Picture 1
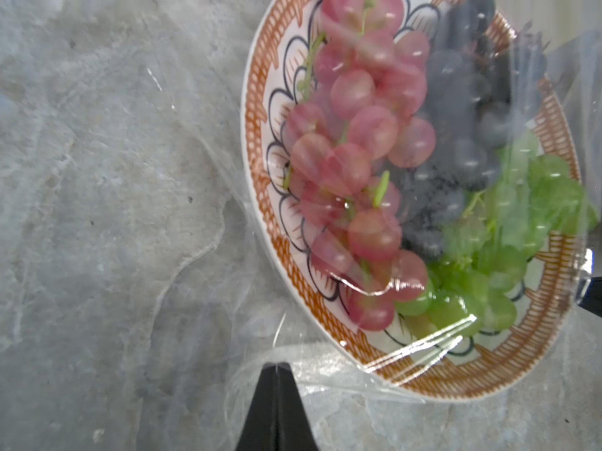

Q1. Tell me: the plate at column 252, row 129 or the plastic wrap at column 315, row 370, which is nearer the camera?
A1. the plate

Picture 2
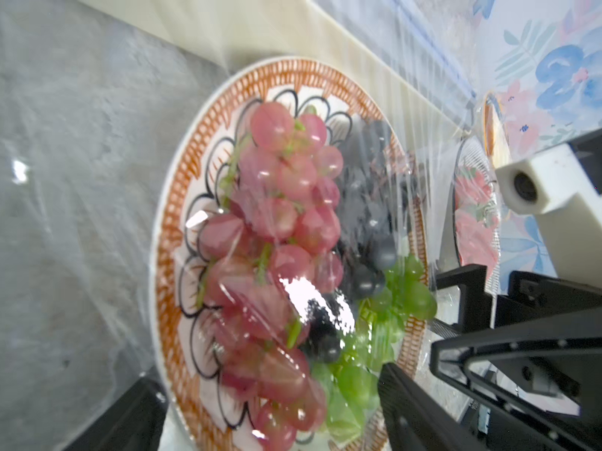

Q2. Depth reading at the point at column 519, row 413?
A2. around 4.6 inches

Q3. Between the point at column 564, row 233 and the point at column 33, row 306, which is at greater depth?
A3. the point at column 564, row 233

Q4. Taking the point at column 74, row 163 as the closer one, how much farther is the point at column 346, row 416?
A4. around 1.7 inches

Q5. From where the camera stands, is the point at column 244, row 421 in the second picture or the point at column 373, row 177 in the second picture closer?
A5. the point at column 244, row 421 in the second picture

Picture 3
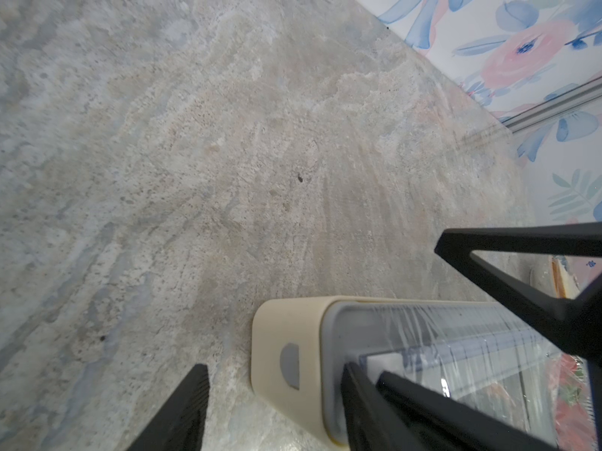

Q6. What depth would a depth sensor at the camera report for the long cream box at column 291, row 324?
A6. around 4.4 inches

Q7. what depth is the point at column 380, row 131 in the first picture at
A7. around 3.8 inches

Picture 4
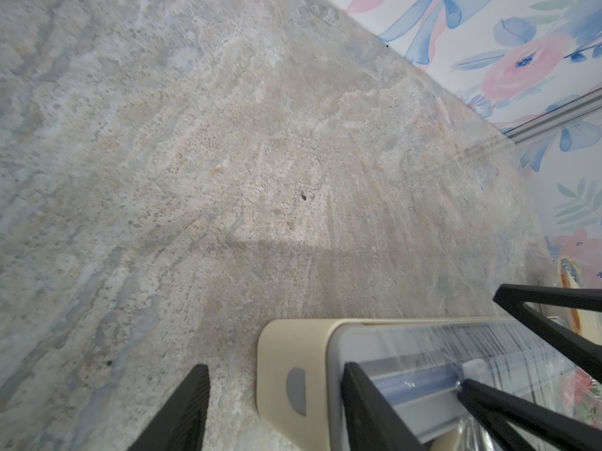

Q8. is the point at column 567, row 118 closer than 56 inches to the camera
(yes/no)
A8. yes

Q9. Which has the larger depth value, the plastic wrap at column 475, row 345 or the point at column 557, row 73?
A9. the point at column 557, row 73

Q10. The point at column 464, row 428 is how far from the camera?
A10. around 5.3 inches

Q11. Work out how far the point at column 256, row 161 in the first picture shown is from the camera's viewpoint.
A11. around 3.5 inches

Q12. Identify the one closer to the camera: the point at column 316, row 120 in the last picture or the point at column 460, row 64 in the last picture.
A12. the point at column 316, row 120 in the last picture

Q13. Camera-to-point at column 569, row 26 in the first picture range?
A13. around 10.9 inches

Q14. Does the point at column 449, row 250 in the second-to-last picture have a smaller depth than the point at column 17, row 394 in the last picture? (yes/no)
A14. no

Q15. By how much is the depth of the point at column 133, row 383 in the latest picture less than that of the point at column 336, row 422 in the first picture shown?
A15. 0.9 inches

